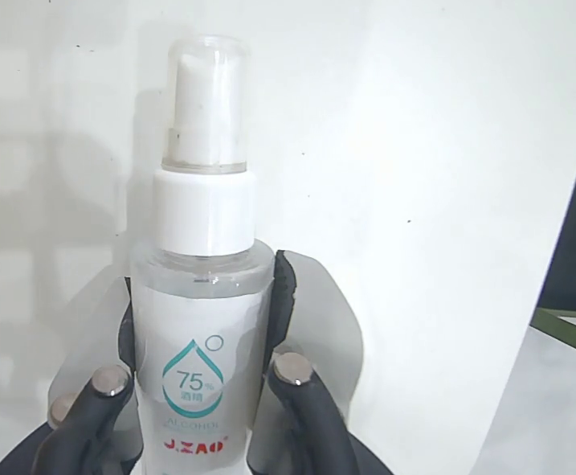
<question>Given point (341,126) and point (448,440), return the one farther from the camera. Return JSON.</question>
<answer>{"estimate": "point (448,440)"}</answer>
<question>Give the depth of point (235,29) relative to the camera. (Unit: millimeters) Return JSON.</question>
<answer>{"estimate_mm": 127}</answer>
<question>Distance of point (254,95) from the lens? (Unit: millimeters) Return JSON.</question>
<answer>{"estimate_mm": 132}</answer>
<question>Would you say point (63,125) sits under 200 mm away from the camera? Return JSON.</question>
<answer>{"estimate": true}</answer>
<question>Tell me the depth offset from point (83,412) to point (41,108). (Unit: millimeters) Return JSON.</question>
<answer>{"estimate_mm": 51}</answer>
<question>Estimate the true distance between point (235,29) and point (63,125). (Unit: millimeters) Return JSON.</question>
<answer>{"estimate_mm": 65}</answer>
